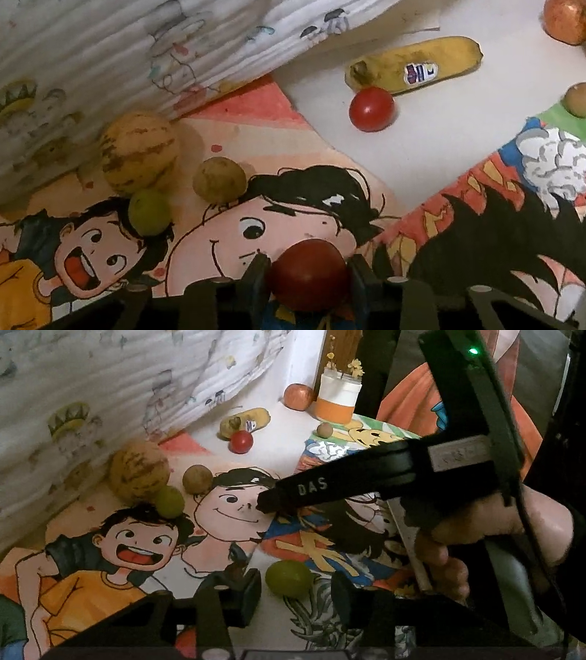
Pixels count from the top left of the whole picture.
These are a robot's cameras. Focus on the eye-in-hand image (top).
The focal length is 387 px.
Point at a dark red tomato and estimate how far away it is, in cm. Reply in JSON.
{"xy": [308, 276], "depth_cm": 12.7}
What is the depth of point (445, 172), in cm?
21.5
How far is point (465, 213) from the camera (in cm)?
18.9
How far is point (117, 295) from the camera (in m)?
0.080
